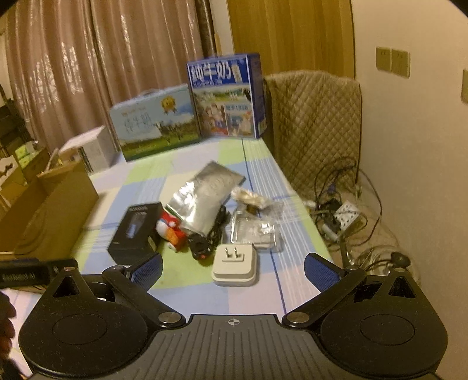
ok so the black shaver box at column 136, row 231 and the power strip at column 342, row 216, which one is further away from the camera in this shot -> power strip
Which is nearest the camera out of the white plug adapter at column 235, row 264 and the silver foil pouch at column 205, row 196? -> white plug adapter
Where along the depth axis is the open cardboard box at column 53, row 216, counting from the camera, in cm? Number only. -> 34.6
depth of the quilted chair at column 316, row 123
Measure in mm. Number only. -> 755
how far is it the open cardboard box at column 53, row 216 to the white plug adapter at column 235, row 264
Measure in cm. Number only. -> 39.4
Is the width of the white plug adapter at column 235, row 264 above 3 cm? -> yes
